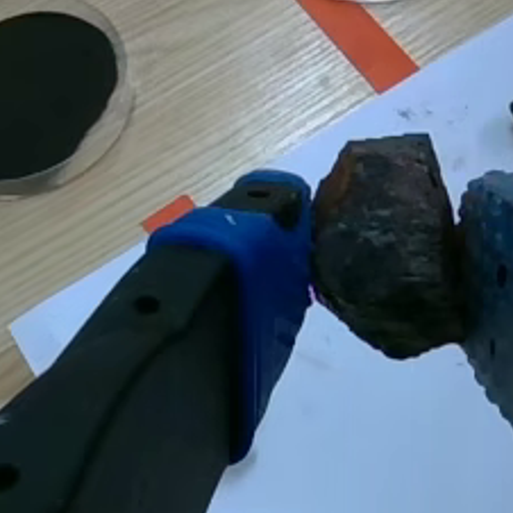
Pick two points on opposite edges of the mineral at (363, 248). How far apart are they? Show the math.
Real size ≈ 2.3 cm
Endpoints: (311, 252), (458, 243)
Apparent size = √((458 − 311)² + (252 − 243)²) = 147 px
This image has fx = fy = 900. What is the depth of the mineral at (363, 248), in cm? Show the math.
Depth = focal length × real size ÷ apparent size = 900 × 2.3 ÷ 147 = 14.1 cm
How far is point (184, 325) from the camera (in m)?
0.10
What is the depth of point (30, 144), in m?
0.34
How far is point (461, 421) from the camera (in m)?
0.28
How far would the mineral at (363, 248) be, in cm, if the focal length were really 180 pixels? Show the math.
Depth = focal length × real size ÷ apparent size = 180 × 2.3 ÷ 147 = 2.8 cm
